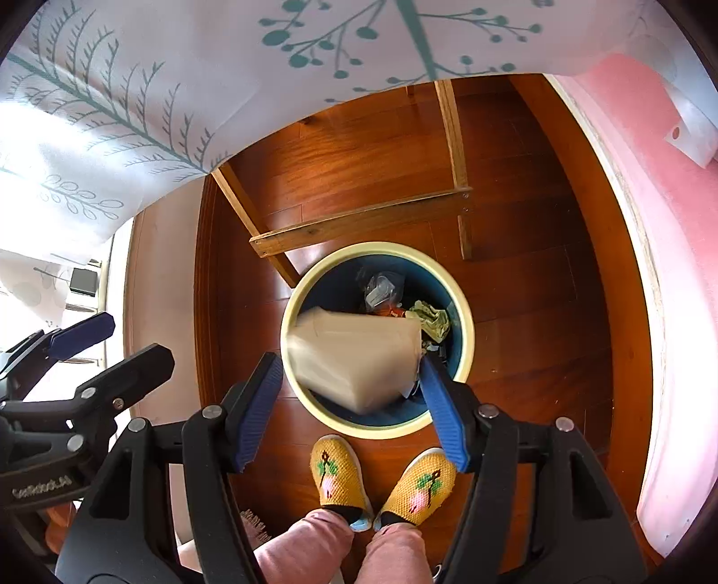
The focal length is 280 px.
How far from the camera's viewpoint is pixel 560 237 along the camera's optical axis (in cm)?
47.4

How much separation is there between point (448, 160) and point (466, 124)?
0.437ft

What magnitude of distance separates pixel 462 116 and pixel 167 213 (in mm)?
840

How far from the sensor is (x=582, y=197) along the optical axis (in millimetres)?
321

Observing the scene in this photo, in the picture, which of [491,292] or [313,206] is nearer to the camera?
[491,292]

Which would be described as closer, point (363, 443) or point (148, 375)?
point (148, 375)

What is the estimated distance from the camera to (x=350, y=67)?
0.061 m

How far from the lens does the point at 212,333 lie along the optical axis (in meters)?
0.704

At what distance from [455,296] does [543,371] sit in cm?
34.5

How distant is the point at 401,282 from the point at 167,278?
577 millimetres

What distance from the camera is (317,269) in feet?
1.129

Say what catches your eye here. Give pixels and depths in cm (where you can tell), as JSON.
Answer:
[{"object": "beige box", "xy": [355, 355], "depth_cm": 11.0}, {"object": "pink wall", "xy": [673, 270]}]

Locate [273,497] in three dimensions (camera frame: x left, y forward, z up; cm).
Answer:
(22.2, 58.5, -61.3)

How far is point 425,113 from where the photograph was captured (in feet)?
2.106

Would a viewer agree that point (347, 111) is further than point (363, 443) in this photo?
Yes

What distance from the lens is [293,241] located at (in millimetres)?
500

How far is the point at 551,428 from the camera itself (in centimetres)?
6.4

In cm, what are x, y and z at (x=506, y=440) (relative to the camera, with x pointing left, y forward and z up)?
(-4.4, 6.0, -4.6)
